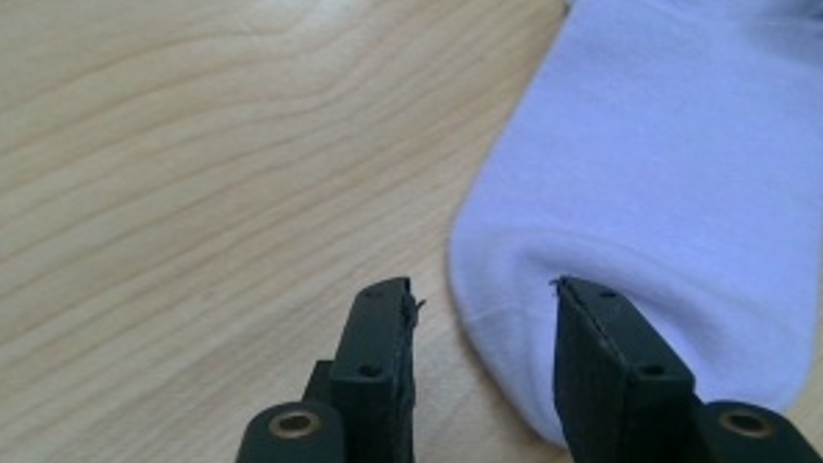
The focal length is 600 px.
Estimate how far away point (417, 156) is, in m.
0.145
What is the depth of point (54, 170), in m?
0.134
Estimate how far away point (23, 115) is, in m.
0.140
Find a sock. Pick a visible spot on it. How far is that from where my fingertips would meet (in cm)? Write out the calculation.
Where the fingertips would meet: pixel (478, 328), depth ≈ 11.2 cm
Sock: pixel (649, 189), depth ≈ 14.5 cm
Ahead = object depth − fingertip depth = 14.5 − 11.2 = 3.3 cm
Right of the fingertips ≈ 4.5 cm
Down from the fingertips ≈ -3.2 cm
Total distance = √(ahead² + right² + down²) = √(3.3² + 4.5² + (-3.2)²) = 6.4 cm
